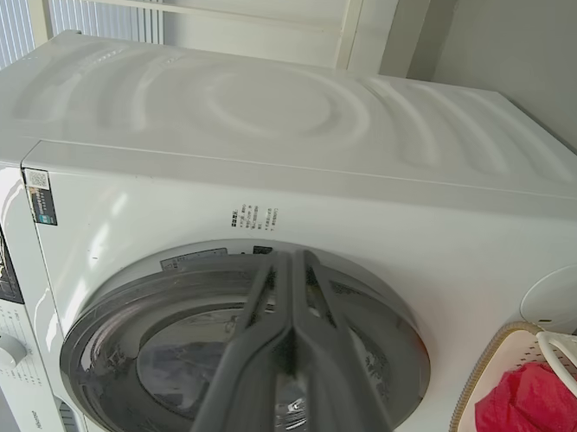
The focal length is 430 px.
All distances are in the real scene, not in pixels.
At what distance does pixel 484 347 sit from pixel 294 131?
41.5 centimetres

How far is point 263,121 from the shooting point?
617mm

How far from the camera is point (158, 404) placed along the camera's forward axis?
62.4 cm

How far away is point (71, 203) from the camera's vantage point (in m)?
0.473

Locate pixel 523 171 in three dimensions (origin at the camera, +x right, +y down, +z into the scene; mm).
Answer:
(318, -60, 586)

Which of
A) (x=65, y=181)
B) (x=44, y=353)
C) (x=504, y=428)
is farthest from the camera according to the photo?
(x=44, y=353)

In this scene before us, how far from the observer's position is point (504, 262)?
0.528 meters

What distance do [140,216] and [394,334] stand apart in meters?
0.335

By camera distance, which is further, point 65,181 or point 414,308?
point 414,308

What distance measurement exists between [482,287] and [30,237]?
1.843ft

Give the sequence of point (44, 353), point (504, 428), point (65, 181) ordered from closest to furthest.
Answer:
point (65, 181) → point (504, 428) → point (44, 353)

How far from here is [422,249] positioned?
510 millimetres

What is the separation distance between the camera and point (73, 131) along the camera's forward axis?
0.524m

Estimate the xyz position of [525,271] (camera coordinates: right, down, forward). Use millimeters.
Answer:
(296, 71, 538)

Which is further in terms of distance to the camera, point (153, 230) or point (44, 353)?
point (44, 353)

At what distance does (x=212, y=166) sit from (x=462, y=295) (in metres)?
0.358

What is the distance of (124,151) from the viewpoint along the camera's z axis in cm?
49.8

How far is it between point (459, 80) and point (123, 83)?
841mm

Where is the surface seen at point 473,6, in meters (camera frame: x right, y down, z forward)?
(0.459, -0.522, 1.083)

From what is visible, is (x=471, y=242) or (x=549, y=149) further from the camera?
(x=549, y=149)

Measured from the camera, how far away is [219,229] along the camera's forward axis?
1.609ft

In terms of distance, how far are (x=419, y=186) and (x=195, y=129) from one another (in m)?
0.295

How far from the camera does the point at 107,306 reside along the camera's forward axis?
0.486 metres
